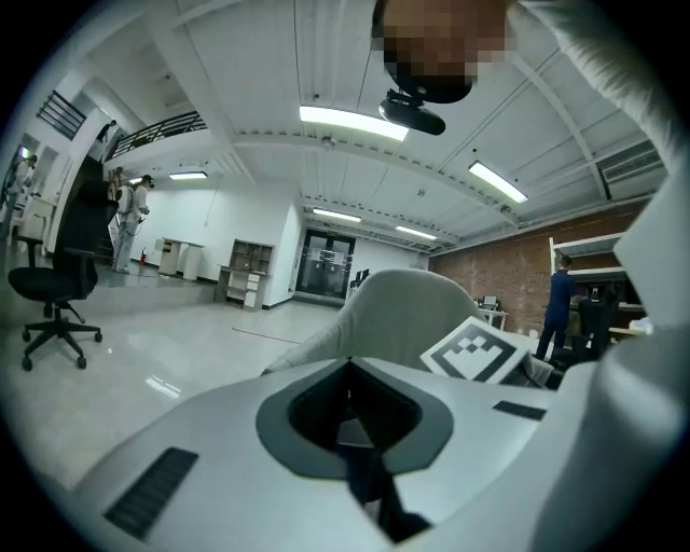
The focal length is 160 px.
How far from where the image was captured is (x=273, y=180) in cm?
319.1

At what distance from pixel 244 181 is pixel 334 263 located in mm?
3155

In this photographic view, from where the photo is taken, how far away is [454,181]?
88.83 inches

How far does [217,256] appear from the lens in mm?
2954

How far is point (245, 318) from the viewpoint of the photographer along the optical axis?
2.202 meters

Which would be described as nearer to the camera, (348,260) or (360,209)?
(360,209)

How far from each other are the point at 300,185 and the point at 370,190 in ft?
5.403

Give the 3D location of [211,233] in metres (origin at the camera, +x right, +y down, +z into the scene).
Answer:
(-3.003, -0.990, 2.972)

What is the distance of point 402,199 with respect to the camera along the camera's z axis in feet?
11.032

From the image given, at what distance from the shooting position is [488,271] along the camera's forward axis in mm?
3312

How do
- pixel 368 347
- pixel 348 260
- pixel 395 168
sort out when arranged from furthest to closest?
pixel 348 260
pixel 395 168
pixel 368 347

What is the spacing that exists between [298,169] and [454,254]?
16.328 feet

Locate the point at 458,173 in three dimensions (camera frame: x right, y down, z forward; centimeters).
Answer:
(186.6, -172.7, 208.3)

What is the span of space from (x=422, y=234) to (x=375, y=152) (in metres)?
2.753

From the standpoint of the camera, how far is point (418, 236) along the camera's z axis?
4.486 metres

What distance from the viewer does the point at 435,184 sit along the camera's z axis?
257.1 cm

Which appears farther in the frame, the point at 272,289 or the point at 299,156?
the point at 272,289
